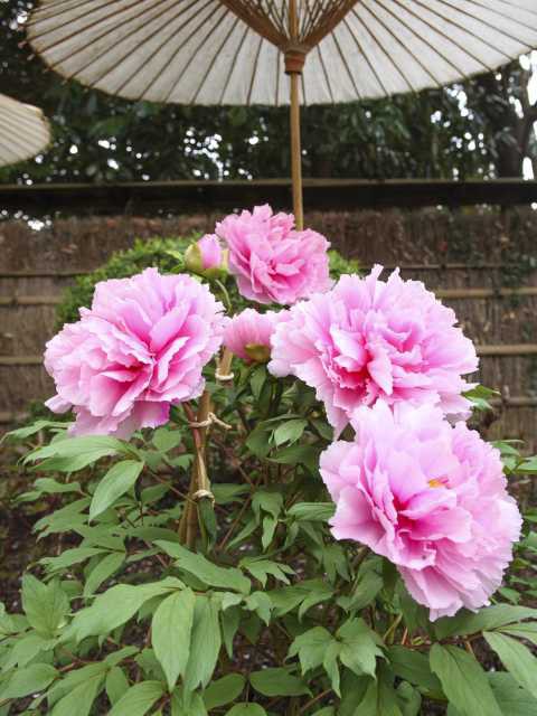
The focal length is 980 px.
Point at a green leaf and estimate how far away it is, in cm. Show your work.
Location: (116, 608)
Edge pixels: (65, 637), (175, 578)
Apparent span = sqrt((175 - 65)**2 + (637 - 578)**2) = 125 px
True span ~ 10.5 cm
Distance = focal length * true span / apparent span = 980 * 10.5 / 125 = 82.3 cm
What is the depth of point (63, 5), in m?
1.383
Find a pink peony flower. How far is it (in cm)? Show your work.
Location: (425, 503)
Edge pixels: (356, 412), (495, 591)
Apparent span = sqrt((495 - 356)**2 + (591 - 412)**2) = 227 px
True span ~ 18.1 cm
Distance = focal length * true span / apparent span = 980 * 18.1 / 227 = 78.1 cm
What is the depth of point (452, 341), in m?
0.887
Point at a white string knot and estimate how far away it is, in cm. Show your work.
Location: (210, 422)
Edge pixels: (189, 423), (232, 425)
Apparent span = sqrt((232 - 189)**2 + (425 - 423)**2) = 43 px
True span ~ 4.2 cm
Distance = focal length * true span / apparent span = 980 * 4.2 / 43 = 95.7 cm
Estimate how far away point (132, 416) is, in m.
0.889
